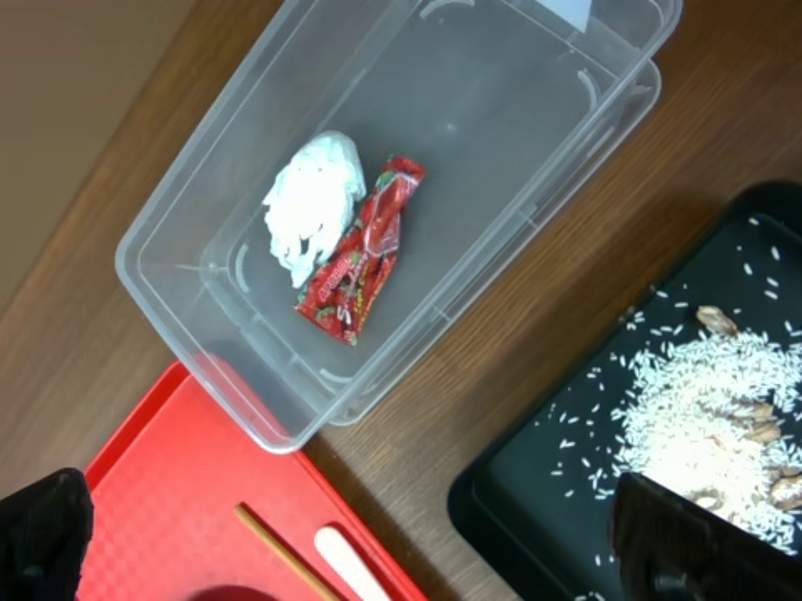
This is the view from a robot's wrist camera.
Measured along the approach axis, the fingertips are short of the black tray at (522, 486) by 202 mm.
To grasp the black tray at (522, 486), the jaws have to slide right.
